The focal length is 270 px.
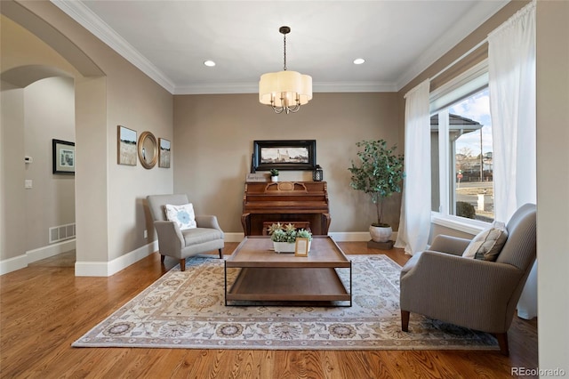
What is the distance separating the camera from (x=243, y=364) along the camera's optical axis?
1547 millimetres

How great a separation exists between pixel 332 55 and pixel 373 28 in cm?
72

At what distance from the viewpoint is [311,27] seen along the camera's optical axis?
289 cm

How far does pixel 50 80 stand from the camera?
3934 millimetres

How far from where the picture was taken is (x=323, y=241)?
9.80ft

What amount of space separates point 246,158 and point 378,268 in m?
2.81

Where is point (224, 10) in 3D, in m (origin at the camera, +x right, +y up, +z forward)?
(-0.59, 1.75, 2.60)

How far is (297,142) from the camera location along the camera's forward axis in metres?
4.71

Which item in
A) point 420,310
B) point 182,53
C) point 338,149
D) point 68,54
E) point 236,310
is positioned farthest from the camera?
point 338,149

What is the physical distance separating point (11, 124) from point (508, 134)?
5419mm

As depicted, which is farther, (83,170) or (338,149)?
(338,149)

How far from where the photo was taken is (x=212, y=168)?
4.79 metres

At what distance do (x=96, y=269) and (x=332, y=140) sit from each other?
12.7 ft

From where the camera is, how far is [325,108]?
15.5ft

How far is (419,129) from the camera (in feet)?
12.2

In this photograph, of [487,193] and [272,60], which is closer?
[487,193]

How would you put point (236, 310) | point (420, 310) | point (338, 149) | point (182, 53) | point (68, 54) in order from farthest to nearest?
point (338, 149) → point (182, 53) → point (68, 54) → point (236, 310) → point (420, 310)

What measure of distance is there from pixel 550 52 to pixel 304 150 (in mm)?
3866

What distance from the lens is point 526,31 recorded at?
2.04 metres

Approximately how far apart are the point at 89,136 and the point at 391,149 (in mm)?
4394

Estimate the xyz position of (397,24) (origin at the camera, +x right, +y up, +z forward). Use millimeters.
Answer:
(1226, 1783, 2875)

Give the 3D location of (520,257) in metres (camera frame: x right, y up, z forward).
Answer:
(1.33, -0.38, 1.50)

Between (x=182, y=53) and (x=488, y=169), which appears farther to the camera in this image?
(x=182, y=53)
